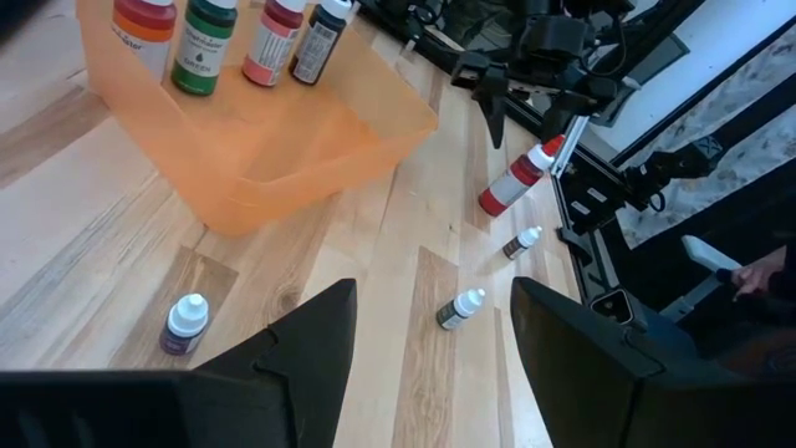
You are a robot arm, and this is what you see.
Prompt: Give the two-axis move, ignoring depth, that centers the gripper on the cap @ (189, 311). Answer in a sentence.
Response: Centering the claw on the cap @ (189, 311) means moving it 11.5 centimeters left and 5.1 centimeters down.

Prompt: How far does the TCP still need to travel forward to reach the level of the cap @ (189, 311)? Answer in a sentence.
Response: The approach depth from the fingertips to the cap @ (189, 311) is about 7.5 centimeters.

